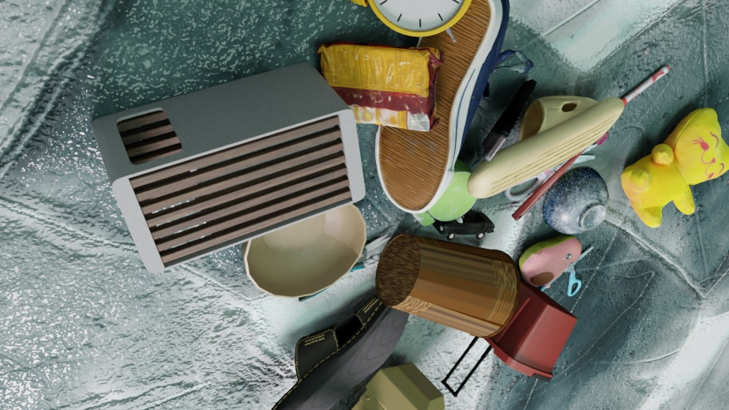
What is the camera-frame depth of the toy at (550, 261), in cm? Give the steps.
Edge pixels: (525, 280), (574, 236)
True size across the view ≈ 10.5 cm
Size in pixels = √((574 - 525)² + (280 - 236)²) = 66 px
Focal length ≈ 720 px
Distance = focal length · true size / size in pixels = 720 · 10.5 / 66 = 114.5 cm
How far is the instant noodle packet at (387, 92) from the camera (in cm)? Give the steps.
Edge pixels: (319, 62), (441, 62)
True size across the view ≈ 13.2 cm
Size in pixels = 441 - 319 = 122 px
Distance = focal length · true size / size in pixels = 720 · 13.2 / 122 = 77.9 cm
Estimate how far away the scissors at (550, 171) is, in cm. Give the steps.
Edge pixels: (507, 199), (592, 154)
True size across the view ≈ 14.3 cm
Size in pixels = √((592 - 507)² + (199 - 154)²) = 96 px
Distance = focal length · true size / size in pixels = 720 · 14.3 / 96 = 107.2 cm
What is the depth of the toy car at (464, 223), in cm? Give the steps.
Edge pixels: (432, 225), (493, 223)
True size across the view ≈ 8.6 cm
Size in pixels = √((493 - 432)² + (225 - 223)²) = 61 px
Distance = focal length · true size / size in pixels = 720 · 8.6 / 61 = 101.5 cm
